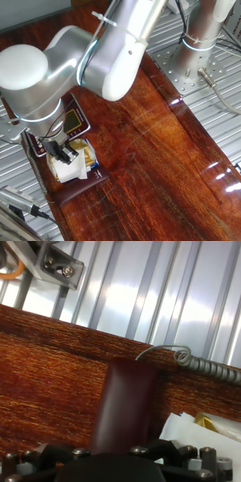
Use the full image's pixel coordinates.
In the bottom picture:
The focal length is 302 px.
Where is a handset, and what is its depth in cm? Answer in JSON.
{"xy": [124, 405], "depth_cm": 27.1}
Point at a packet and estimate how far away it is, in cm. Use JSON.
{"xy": [239, 438], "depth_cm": 21.4}
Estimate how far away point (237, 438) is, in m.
0.215
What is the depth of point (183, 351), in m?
0.292
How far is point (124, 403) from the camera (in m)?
0.271
